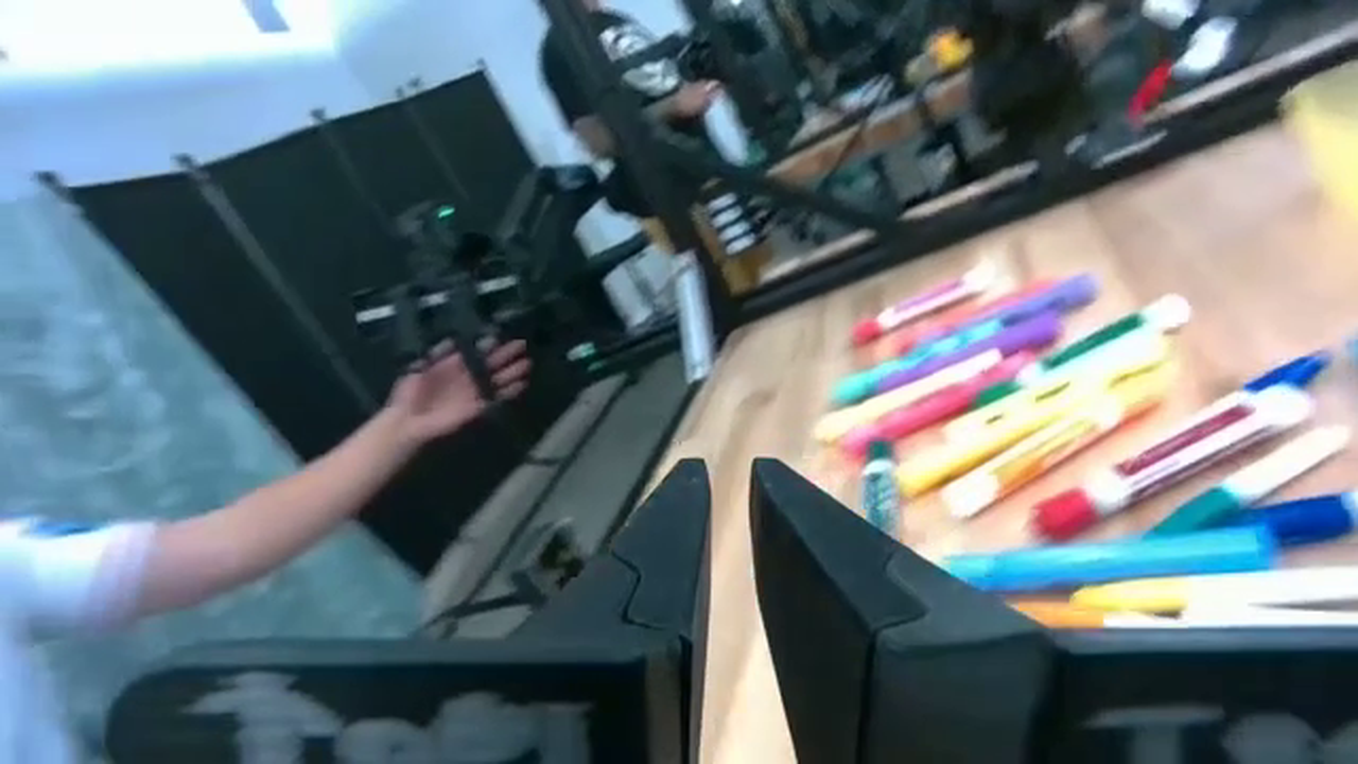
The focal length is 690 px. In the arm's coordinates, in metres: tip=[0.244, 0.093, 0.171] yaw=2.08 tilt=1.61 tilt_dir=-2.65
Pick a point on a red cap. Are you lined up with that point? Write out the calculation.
Red cap: at (1064, 512)
Spot straight below the gripper: below the picture
Offset right in the picture ≈ 0.086 m
Offset up in the picture ≈ 0.170 m
Picture right, in the arm's axes = (cos(yaw), sin(yaw)) = (cos(2.08), sin(2.08)) = (-0.487, 0.873)
Picture up, in the arm's axes = (-sin(yaw), cos(yaw)) = (-0.873, -0.487)
Move = offset right × picture right + offset up × picture up = 0.086 × (-0.487, 0.873) + 0.170 × (-0.873, -0.487) = (-0.190, -0.008) m
Goal = tip + move = (0.244, 0.093) + (-0.190, -0.008) = (0.054, 0.085) m
Distance to move = √((-0.190)² + (-0.008)²) = 0.190 m
Lined up (within 0.02 m)? 0.190 ≥ 0.02, so no
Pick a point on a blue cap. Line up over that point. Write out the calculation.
Blue cap: at (1295, 374)
Spot straight below the gripper: below the picture
Offset right in the picture ≈ 0.209 m
Offset up in the picture ≈ 0.198 m
Picture right, in the arm's axes = (cos(yaw), sin(yaw)) = (cos(2.08), sin(2.08)) = (-0.487, 0.873)
Picture up, in the arm's axes = (-sin(yaw), cos(yaw)) = (-0.873, -0.487)
Move = offset right × picture right + offset up × picture up = 0.209 × (-0.487, 0.873) + 0.198 × (-0.873, -0.487) = (-0.275, 0.086) m
Goal = tip + move = (0.244, 0.093) + (-0.275, 0.086) = (-0.031, 0.179) m
Distance to move = √((-0.275)² + 0.086²) = 0.288 m
Already lined up (within 0.02 m)? 0.288 ≥ 0.02, so no
